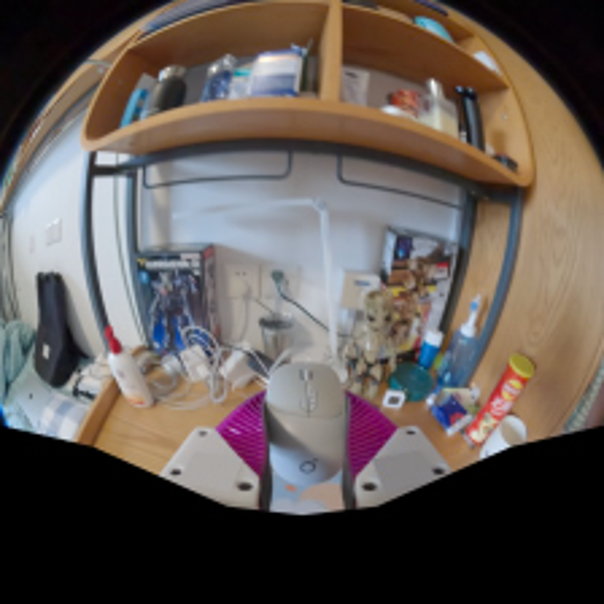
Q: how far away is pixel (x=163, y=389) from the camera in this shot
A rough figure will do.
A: 0.47 metres
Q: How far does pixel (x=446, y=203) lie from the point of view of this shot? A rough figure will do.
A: 0.40 metres
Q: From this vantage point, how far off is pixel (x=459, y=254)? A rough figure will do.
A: 0.53 metres
